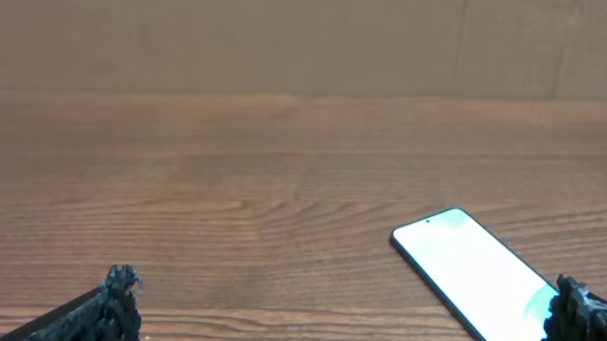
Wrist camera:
From where this photo was taken, how far away is the spot at (598, 101)? (Unit: cm) Round it. Number only.
58

From where this photo was taken, how far away is the spot at (255, 130)? (Unit: cm) Round it. Number only.
53

From where this photo was taken, how far away is the spot at (439, 234)? (Unit: cm) Round it. Number only.
35

